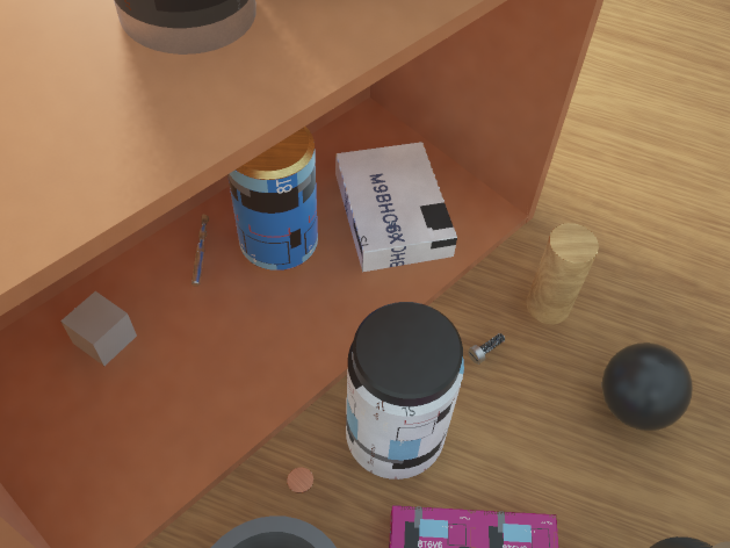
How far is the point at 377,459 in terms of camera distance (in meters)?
0.541

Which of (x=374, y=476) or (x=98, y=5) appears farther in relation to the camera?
(x=374, y=476)

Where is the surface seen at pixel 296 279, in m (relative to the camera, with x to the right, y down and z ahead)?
(-0.057, 0.004, 0.656)

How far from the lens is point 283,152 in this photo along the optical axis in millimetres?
571

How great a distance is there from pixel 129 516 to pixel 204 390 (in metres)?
0.101

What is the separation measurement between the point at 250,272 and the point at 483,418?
22.7 cm

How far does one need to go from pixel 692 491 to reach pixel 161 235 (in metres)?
0.474

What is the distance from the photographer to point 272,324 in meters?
0.631

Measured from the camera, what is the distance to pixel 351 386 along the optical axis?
1.619 feet

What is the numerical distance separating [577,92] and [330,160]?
0.285m

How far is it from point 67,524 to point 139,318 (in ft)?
0.532

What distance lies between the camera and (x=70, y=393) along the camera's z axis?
0.593 meters

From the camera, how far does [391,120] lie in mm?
766

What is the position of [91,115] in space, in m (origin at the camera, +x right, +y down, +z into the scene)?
(-0.119, -0.069, 0.351)

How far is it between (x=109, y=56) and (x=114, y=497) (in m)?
0.314

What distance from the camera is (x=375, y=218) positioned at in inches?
25.93

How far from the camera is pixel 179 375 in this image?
603 millimetres

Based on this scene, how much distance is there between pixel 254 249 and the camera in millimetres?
637

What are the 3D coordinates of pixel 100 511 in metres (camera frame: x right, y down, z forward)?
(-0.179, 0.161, 0.544)
